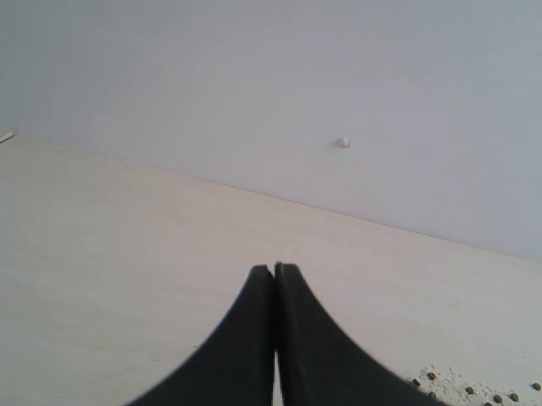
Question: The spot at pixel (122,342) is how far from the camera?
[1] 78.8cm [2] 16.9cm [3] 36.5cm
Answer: 3

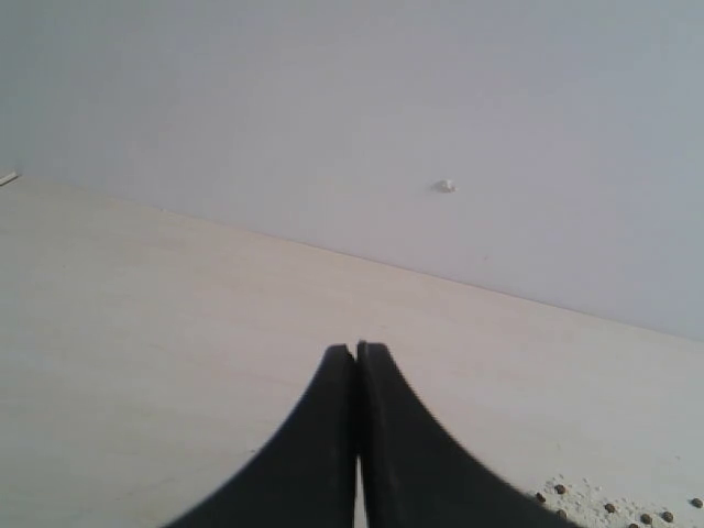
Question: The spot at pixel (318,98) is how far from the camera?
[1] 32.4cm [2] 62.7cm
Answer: 2

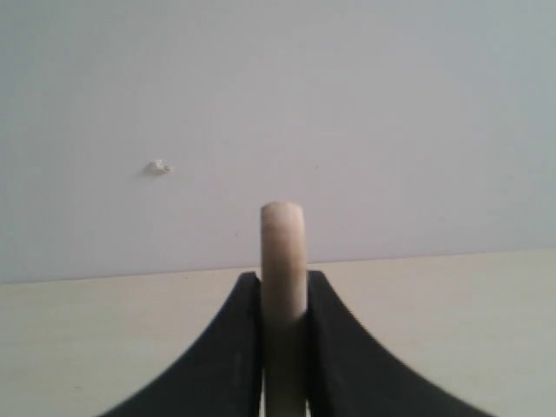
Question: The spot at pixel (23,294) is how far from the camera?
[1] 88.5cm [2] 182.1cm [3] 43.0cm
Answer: 3

